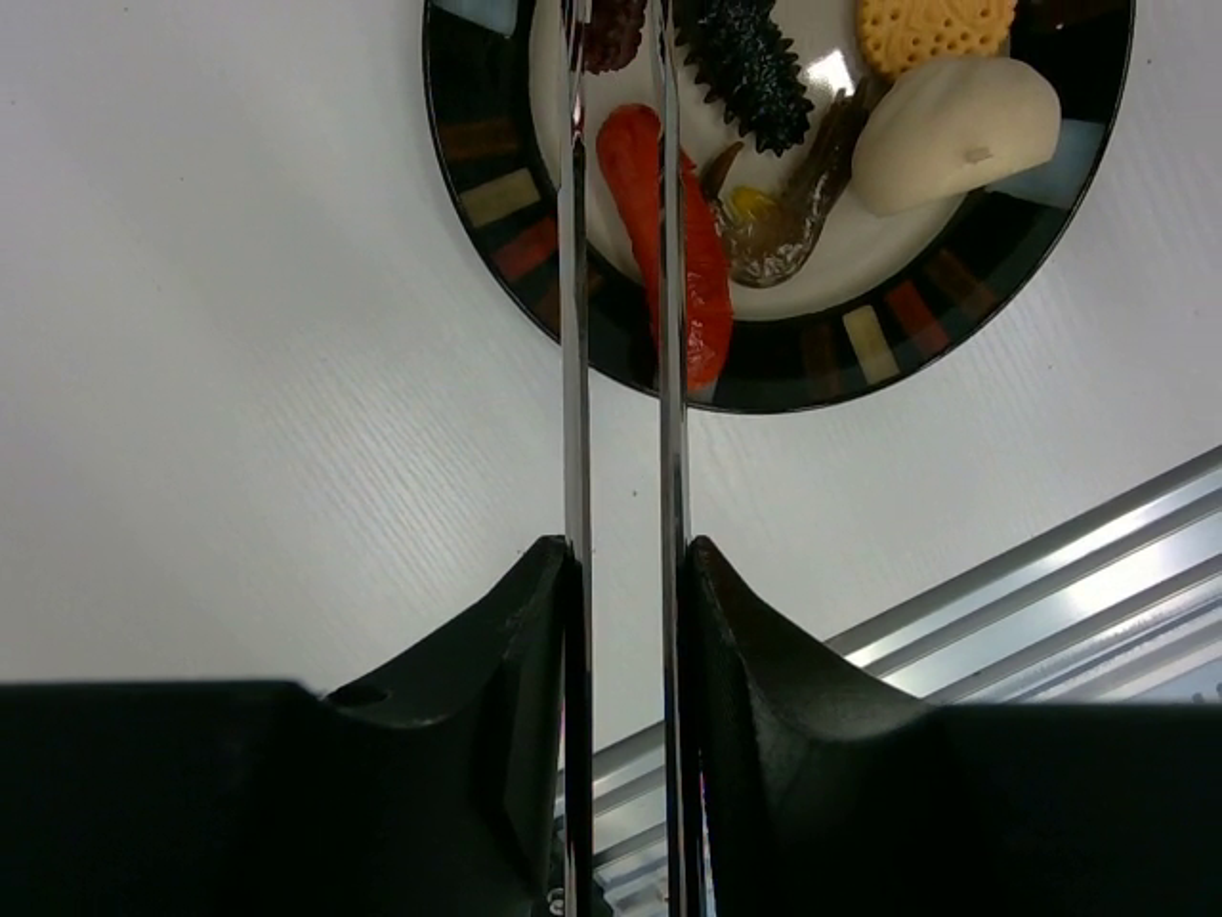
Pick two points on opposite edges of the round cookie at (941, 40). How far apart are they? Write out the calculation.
True span ≈ 4.5 cm
Edges: (860, 40), (1005, 40)
Span in pixels = 1005 - 860 = 145 px
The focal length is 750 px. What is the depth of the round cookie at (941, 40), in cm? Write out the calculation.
Distance = focal length · true span / span in pixels = 750 · 4.5 / 145 = 23.3 cm
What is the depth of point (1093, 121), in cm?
24.0
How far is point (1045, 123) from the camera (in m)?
0.209
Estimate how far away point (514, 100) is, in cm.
24.6
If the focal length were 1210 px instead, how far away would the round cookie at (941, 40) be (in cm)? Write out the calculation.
Distance = focal length · true span / span in pixels = 1210 · 4.5 / 145 = 37.6 cm
